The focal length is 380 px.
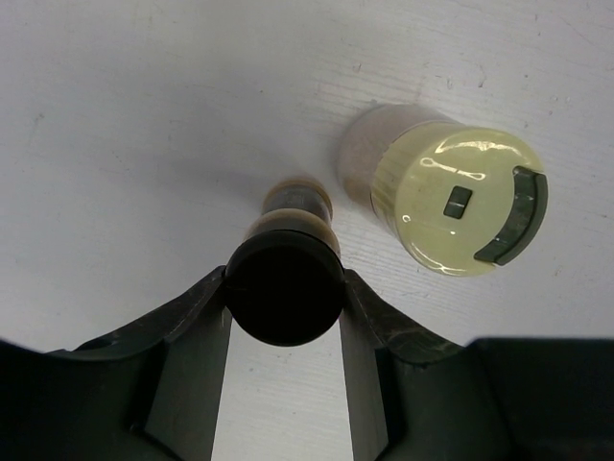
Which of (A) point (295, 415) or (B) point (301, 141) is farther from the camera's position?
(A) point (295, 415)

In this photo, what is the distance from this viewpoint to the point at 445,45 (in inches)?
7.78

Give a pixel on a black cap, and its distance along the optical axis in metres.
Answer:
[285, 286], 0.122 metres

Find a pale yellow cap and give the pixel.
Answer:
(460, 202)

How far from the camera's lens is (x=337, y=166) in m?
0.214

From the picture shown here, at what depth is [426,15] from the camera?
193 mm

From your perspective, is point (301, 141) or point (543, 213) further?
point (301, 141)

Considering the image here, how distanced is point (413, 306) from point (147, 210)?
0.176m

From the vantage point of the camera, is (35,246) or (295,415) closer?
(35,246)

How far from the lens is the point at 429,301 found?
24.2 cm

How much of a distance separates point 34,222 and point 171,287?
91mm

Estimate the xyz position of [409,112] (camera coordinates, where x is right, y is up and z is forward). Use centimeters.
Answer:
(5.6, 6.3, 19.4)

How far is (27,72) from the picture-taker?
202 millimetres

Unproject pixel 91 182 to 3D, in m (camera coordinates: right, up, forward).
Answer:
(-0.122, 0.030, 0.219)

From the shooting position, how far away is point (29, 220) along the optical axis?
0.226 metres

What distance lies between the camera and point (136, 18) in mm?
194

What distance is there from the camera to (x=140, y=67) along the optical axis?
201 millimetres

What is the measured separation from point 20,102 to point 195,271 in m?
0.134

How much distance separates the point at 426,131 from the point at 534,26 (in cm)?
13.3
